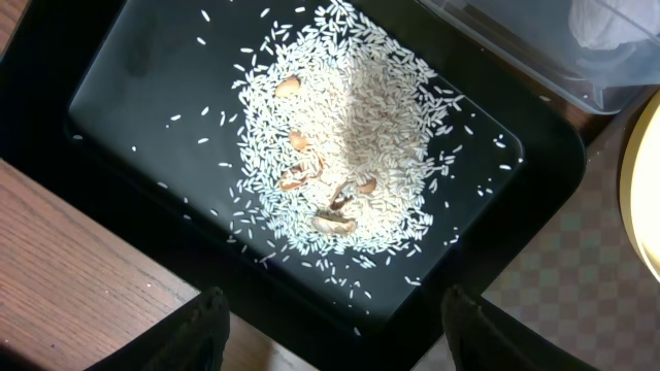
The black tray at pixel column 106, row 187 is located eighteen centimetres from the end effector's fingertips.
